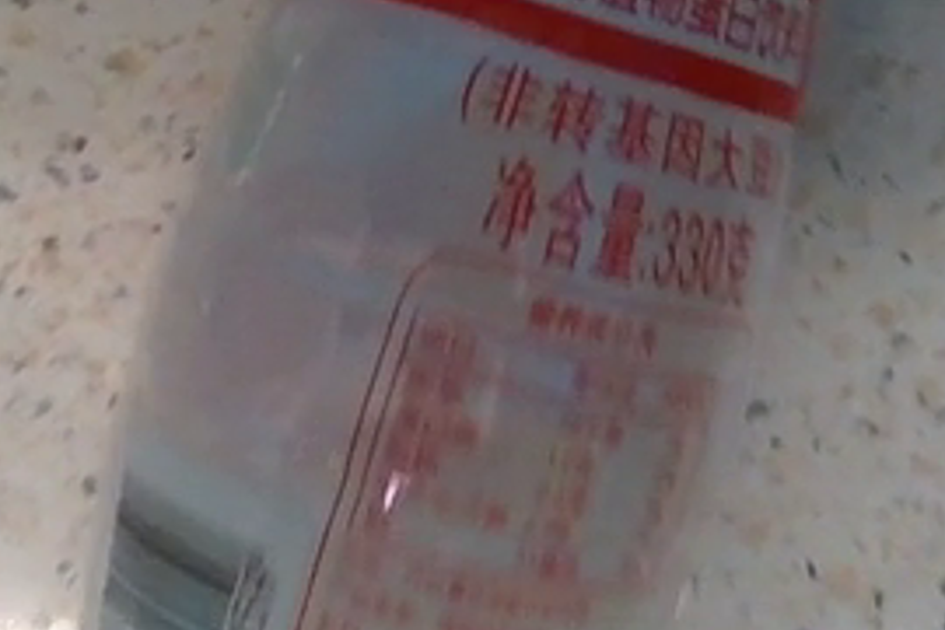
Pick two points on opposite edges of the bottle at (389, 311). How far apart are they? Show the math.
True size ≈ 4.9 cm
Endpoints: (177, 252), (739, 410)
Size in the image = √((739 − 177)² + (410 − 252)²) = 584 px
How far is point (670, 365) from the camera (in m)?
0.106
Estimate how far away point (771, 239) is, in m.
0.113
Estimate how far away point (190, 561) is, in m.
0.109
